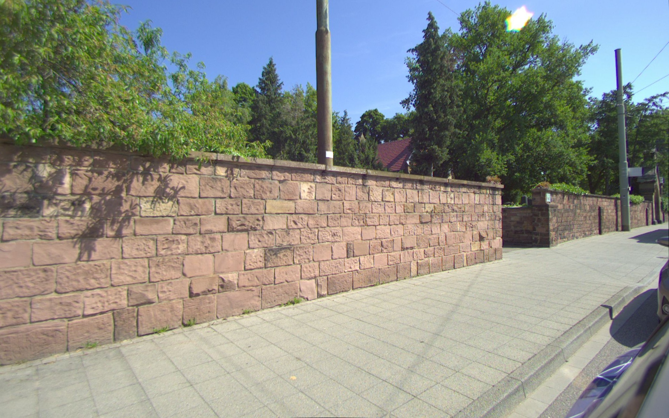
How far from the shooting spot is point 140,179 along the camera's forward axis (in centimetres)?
366

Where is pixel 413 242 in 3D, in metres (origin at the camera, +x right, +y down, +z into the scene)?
(1.62, 0.69, 6.70)

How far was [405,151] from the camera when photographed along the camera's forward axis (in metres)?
49.1

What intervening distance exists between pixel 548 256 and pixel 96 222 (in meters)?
10.8

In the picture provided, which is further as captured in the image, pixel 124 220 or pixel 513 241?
pixel 513 241

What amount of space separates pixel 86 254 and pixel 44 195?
0.63m

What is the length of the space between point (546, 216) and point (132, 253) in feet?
43.8

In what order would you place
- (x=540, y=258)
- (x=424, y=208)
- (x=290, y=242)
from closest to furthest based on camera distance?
1. (x=290, y=242)
2. (x=424, y=208)
3. (x=540, y=258)

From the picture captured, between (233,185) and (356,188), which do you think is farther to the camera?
(356,188)

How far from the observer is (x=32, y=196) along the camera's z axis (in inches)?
121

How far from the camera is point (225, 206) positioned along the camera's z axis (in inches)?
168

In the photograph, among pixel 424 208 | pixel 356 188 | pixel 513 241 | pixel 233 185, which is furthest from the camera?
pixel 513 241

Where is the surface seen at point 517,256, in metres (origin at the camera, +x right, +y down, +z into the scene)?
(5.34, 1.41, 9.86)

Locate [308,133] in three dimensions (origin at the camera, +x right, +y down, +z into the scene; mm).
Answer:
(-1567, -4986, 25105)

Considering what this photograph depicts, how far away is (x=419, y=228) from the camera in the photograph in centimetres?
685

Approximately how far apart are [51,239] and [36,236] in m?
0.11

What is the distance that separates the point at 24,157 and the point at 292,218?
290cm

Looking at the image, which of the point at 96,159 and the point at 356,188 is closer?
the point at 96,159

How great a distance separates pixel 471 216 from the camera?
8.22 meters

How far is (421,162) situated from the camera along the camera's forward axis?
1829 cm

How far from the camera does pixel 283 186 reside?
4.81 meters

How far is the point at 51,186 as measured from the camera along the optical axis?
3172 millimetres

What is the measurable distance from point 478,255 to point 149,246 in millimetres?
7347
